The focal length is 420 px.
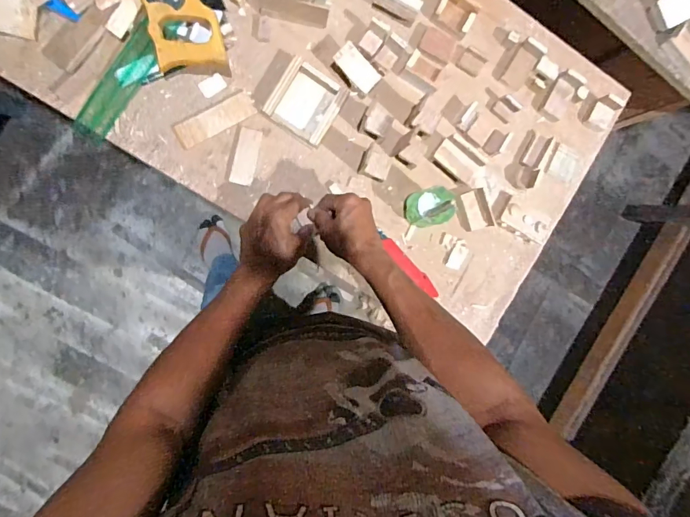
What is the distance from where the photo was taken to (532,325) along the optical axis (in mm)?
1709

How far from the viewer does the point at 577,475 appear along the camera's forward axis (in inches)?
13.28

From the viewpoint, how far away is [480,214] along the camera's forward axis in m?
0.691

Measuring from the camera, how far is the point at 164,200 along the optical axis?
1.333m

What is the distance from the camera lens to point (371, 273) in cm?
51.9

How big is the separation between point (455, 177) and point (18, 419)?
1459 mm

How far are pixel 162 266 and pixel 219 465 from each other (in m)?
1.182

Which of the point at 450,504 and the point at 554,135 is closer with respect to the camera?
the point at 450,504

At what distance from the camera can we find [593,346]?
169.9 cm

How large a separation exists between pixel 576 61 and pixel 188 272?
116.3 cm

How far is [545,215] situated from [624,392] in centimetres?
113.1

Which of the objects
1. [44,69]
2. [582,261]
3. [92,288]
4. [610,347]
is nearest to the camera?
[44,69]

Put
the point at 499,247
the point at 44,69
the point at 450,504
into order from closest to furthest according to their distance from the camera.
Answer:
the point at 450,504 < the point at 44,69 < the point at 499,247

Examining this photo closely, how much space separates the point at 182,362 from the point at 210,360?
0.026 meters

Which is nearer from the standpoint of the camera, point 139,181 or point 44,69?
point 44,69

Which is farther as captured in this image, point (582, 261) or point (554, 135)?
point (582, 261)

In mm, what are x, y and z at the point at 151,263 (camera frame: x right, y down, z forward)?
(-619, 17, 1322)

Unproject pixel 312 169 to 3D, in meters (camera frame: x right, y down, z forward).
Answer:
(-0.050, -0.138, 0.651)

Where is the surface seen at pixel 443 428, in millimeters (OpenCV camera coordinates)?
(75, 129, 321)

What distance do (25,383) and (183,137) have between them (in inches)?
45.17

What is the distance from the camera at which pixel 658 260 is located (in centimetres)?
164.1

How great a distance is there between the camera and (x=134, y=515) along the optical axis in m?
0.282

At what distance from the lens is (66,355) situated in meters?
1.285
